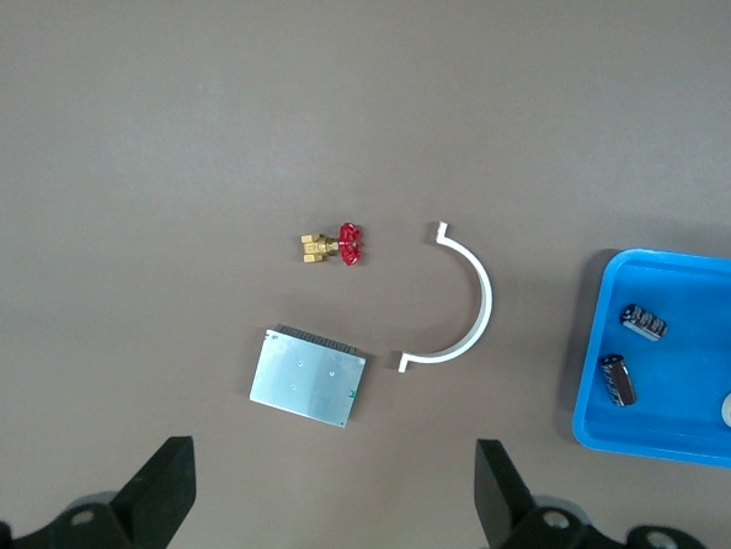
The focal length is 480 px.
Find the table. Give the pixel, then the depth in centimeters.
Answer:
(334, 489), 66.6 centimeters

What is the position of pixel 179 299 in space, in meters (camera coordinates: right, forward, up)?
(-0.250, 0.637, -0.034)

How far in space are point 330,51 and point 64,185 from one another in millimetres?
387

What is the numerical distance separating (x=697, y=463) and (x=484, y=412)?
29.8 centimetres

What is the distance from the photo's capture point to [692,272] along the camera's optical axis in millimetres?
598

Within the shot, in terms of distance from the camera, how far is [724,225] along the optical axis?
0.59 metres

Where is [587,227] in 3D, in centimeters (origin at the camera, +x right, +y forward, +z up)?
(27.9, 60.0, 6.0)

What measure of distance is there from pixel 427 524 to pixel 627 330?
0.38 metres

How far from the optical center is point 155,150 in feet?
2.00

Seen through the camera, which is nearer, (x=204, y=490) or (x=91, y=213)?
(x=91, y=213)

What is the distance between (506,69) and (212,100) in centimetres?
36.4

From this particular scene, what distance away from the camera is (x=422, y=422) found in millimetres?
646

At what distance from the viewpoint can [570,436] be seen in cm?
64.0

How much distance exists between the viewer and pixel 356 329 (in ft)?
2.07

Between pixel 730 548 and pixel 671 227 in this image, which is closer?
pixel 671 227

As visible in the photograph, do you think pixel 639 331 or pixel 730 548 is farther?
pixel 730 548

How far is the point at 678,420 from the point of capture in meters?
0.63

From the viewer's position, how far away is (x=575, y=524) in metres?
0.10
